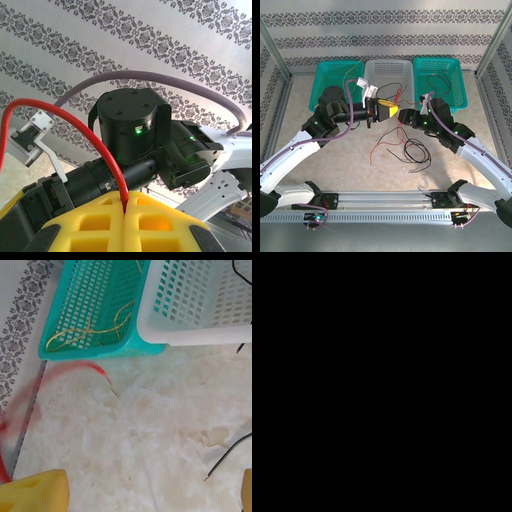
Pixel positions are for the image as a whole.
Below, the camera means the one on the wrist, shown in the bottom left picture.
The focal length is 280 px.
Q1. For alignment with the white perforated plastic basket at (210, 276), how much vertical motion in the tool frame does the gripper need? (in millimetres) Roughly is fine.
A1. up by 30

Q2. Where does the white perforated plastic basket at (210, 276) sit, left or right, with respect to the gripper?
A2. right

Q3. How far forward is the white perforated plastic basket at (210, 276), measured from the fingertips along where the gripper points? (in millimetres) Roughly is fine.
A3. 372

